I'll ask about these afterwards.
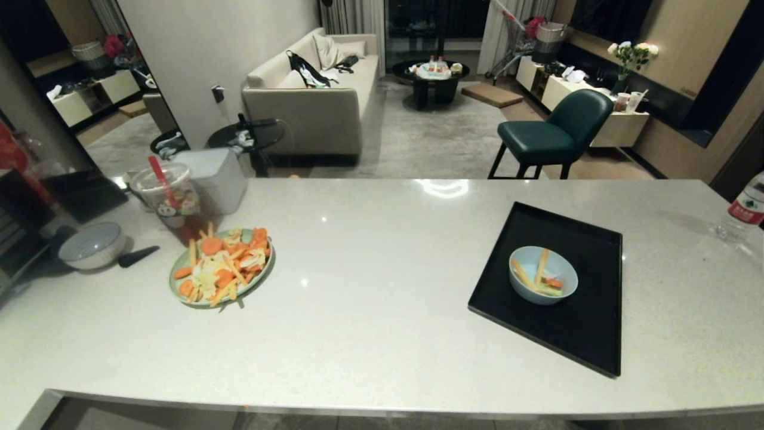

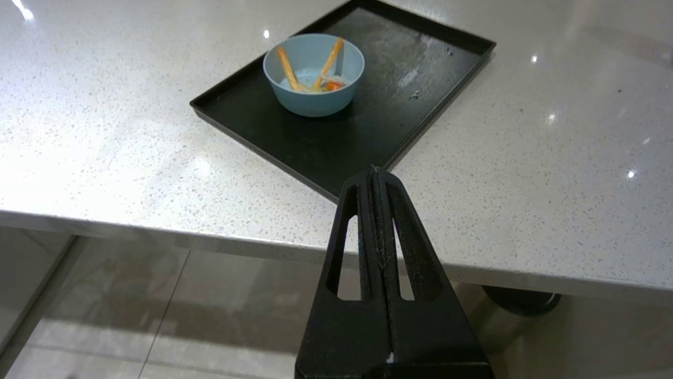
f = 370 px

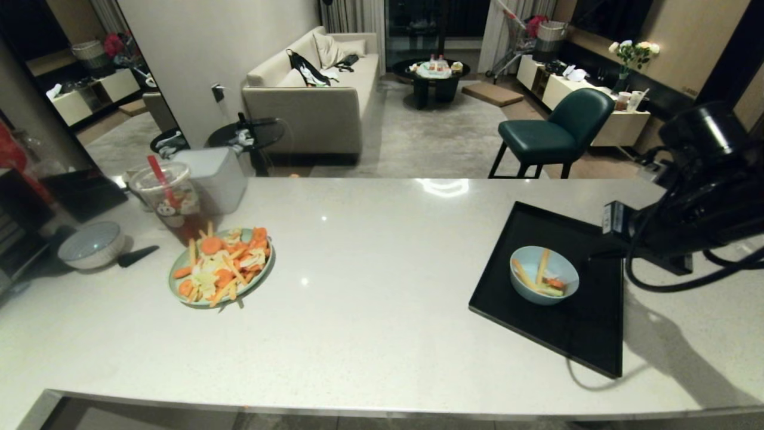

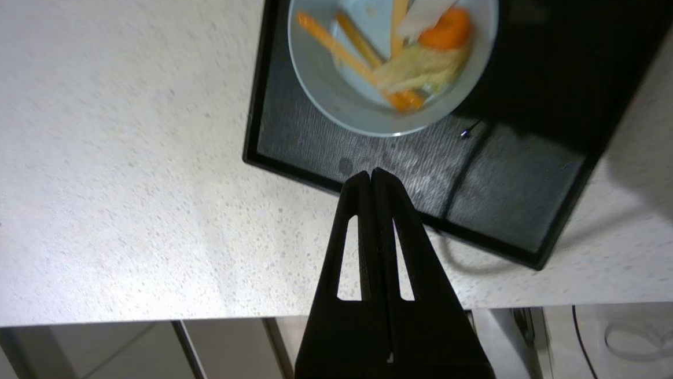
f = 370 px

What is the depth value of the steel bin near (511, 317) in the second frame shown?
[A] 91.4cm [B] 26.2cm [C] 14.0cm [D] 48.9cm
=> A
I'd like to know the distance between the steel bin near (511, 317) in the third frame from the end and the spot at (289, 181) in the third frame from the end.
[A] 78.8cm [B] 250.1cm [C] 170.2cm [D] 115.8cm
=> A
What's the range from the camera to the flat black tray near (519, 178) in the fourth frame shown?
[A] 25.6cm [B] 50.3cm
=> A
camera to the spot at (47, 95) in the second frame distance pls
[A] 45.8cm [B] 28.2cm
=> A
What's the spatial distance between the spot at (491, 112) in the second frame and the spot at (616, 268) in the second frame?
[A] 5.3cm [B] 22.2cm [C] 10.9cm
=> B
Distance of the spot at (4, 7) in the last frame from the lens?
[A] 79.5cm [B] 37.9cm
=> B
